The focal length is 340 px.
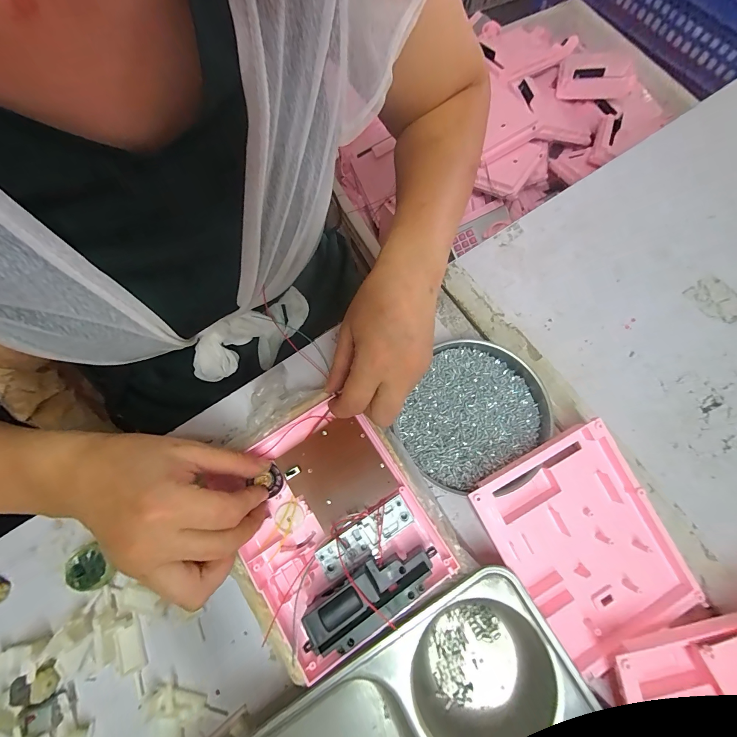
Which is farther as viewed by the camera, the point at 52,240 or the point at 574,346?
the point at 574,346

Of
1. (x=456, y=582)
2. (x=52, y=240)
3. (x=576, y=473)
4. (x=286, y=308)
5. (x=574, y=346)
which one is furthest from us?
(x=286, y=308)

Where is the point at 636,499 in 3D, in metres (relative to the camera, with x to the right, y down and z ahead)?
(0.218, 0.106, 0.276)

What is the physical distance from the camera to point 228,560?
22.5 centimetres

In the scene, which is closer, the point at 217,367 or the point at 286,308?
the point at 217,367

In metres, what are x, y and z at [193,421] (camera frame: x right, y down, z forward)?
(-0.159, 0.048, 0.309)

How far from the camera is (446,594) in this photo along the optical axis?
0.251 metres

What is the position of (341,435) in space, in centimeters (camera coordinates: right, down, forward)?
(-2.3, 5.6, 28.4)

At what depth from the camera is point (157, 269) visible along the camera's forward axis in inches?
8.81

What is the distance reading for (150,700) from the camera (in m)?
0.259

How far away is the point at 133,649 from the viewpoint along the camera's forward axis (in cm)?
27.0

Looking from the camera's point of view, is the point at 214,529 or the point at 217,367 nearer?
the point at 214,529

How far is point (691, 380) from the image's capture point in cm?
32.2

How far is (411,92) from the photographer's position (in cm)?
31.5

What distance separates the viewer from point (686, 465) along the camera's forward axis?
0.978ft

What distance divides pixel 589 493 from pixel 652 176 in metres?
0.373

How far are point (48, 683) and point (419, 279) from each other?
1.359ft

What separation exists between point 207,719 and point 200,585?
0.145 meters

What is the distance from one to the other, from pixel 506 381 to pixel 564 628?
0.656 ft

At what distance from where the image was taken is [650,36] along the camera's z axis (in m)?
1.043

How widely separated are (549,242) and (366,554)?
1.174ft

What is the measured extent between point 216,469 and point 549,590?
0.272 m

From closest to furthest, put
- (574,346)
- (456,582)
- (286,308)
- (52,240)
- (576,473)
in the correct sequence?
(52,240), (456,582), (576,473), (574,346), (286,308)
